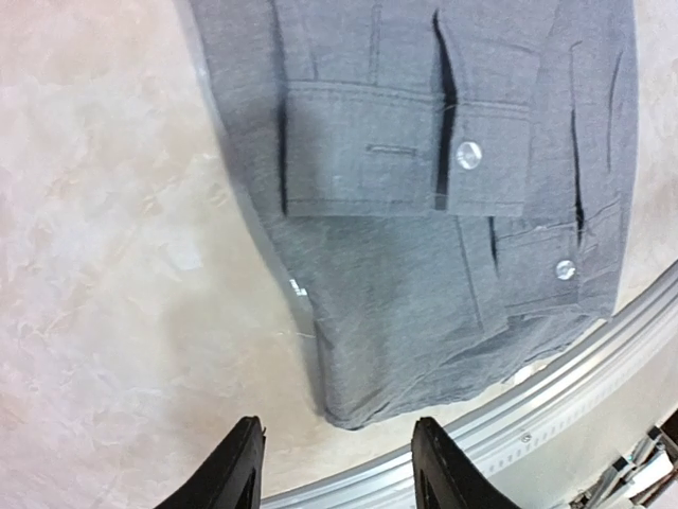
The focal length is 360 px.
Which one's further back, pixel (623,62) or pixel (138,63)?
Pixel (623,62).
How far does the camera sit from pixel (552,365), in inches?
About 9.8 inches.
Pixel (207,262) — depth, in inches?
About 6.0 inches.
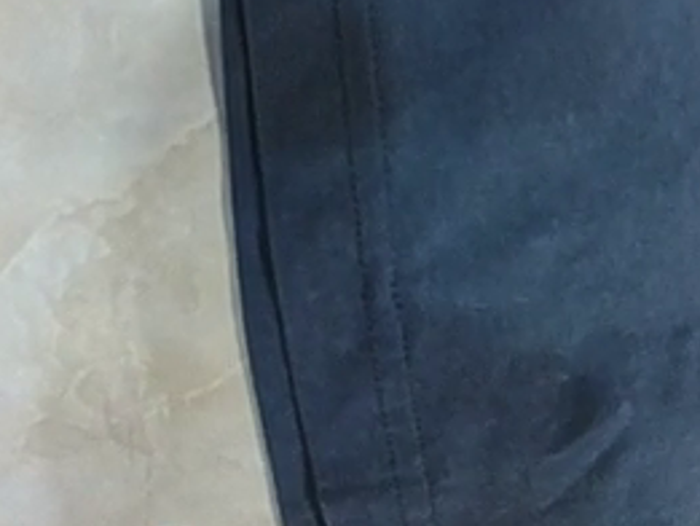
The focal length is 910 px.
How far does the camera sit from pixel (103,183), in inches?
About 6.7 inches.
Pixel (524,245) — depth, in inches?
About 6.8 inches.
